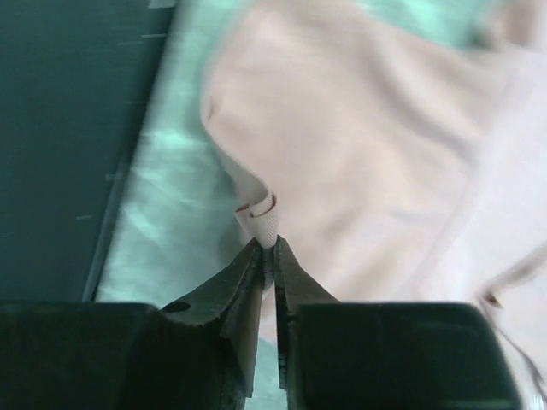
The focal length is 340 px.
1. The pink cloth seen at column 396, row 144 left of the gripper? Yes or no?
No
2. How much farther forward along the approach axis is the pink cloth than the fingertips in centimetres? Just the number.
5.2
